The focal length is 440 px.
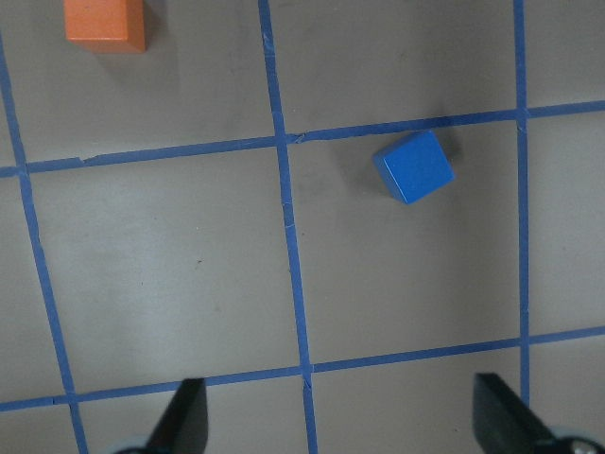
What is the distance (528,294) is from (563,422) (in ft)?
0.530

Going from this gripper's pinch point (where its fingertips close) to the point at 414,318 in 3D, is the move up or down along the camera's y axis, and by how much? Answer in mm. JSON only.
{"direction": "down", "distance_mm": 38}

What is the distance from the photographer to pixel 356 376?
468 mm

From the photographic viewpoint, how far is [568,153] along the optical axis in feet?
1.436

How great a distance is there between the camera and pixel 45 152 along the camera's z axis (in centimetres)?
41.1

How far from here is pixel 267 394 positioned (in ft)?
1.530

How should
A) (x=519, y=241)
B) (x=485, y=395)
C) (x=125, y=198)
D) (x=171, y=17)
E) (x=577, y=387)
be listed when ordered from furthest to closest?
(x=577, y=387), (x=519, y=241), (x=125, y=198), (x=171, y=17), (x=485, y=395)

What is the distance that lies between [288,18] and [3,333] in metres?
0.416

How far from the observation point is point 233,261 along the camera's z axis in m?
0.439

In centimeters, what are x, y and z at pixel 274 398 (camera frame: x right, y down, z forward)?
(-3.2, 18.2, 46.8)

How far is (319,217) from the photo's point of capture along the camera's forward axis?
0.436 meters

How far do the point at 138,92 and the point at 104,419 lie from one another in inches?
13.25

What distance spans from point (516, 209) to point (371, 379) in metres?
0.232

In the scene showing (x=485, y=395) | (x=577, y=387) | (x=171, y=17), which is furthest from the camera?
(x=577, y=387)

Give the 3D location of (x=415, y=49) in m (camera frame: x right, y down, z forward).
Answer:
(0.104, -0.167, 0.413)

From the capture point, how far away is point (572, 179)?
44.3cm

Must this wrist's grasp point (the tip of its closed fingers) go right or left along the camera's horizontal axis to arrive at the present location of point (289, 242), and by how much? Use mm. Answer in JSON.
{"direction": "left", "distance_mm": 26}

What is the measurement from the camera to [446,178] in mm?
385

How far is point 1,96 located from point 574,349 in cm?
63.0

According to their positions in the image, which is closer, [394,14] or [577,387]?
[394,14]

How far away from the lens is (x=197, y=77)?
406 mm

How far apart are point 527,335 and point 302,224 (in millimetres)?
271

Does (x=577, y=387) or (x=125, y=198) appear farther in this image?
(x=577, y=387)

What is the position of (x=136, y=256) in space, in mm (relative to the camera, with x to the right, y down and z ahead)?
(-165, 29, 433)

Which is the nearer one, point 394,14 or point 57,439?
point 394,14

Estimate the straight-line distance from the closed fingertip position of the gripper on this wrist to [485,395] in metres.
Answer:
0.051

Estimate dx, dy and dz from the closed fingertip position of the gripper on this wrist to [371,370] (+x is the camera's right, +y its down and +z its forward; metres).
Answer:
(0.059, 0.095, 0.308)
